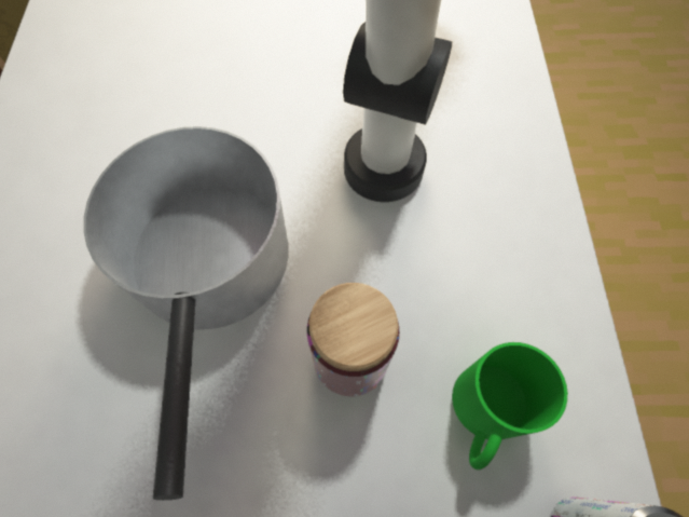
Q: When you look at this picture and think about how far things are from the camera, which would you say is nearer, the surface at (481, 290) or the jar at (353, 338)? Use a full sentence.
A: For the surface at (481, 290) versus the jar at (353, 338), closer to the camera is the jar at (353, 338).
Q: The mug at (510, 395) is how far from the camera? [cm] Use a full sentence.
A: The distance from the camera to the mug at (510, 395) comes out to 49.8 centimetres.
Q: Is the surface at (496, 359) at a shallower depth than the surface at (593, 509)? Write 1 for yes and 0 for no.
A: 0
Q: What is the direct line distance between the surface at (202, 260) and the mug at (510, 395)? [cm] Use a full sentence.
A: A string stretched from the surface at (202, 260) to the mug at (510, 395) would measure 37.8 centimetres.
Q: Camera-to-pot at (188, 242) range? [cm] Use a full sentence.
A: The estimated depth of the pot at (188, 242) from the camera is 56.9 centimetres.
